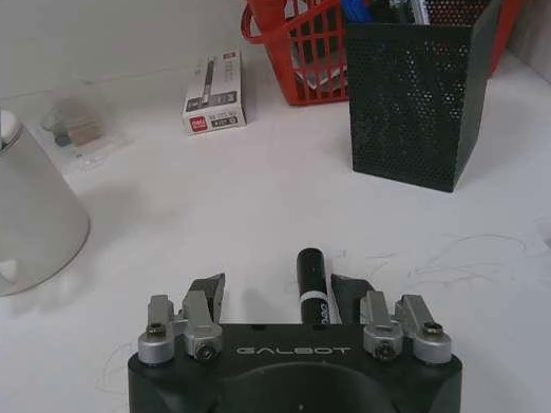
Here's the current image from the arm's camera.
<question>Could you work out the distance between the surface at column 399, row 130 and the surface at column 453, row 262? Use centimeters.</question>
<answer>8.8 cm.</answer>
<question>Can you tell how far the surface at column 382, row 235 is from the camera? Use centimeters.</question>
<answer>25.6 cm.</answer>
<question>the depth at the surface at column 249, row 301? Use centimeters.</question>
<answer>23.4 cm.</answer>
